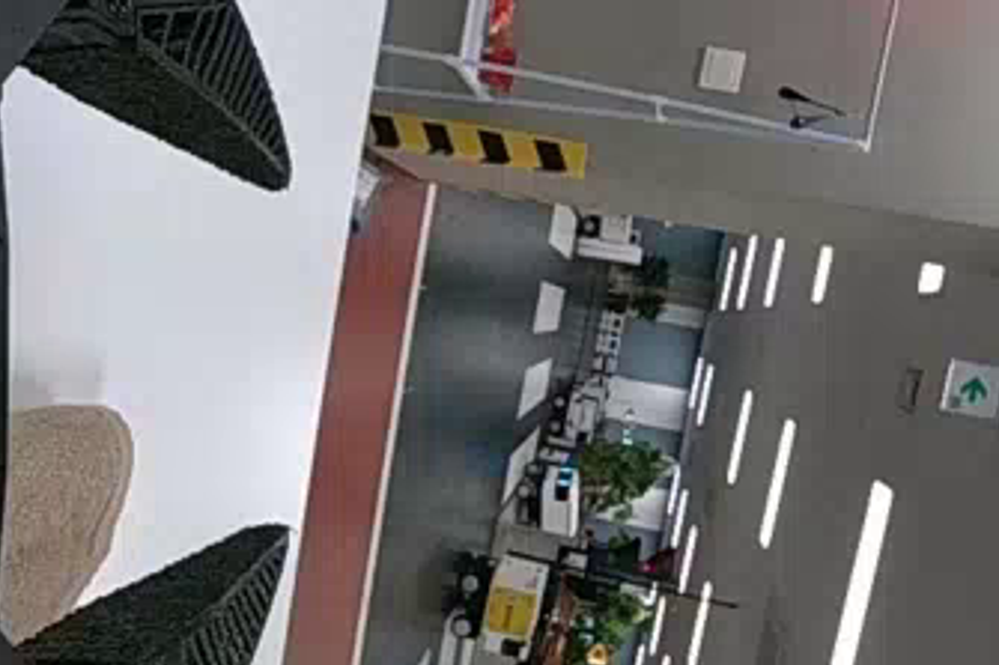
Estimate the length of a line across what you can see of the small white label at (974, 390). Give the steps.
Physical size ≈ 23.0 cm
Edge pixels: (970, 416), (979, 363)
Size in the image = √((979 − 970)² + (416 − 363)²) = 54 px
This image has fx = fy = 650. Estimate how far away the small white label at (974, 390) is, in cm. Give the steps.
Distance = focal length × physical size / size in the image = 650 × 23.0 / 54 = 276.9 cm
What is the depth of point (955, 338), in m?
3.350
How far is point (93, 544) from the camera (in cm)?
28.2
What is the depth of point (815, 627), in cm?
456.9
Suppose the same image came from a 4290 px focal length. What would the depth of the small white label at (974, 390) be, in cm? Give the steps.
Distance = focal length × physical size / size in the image = 4290 × 23.0 / 54 = 1827.2 cm
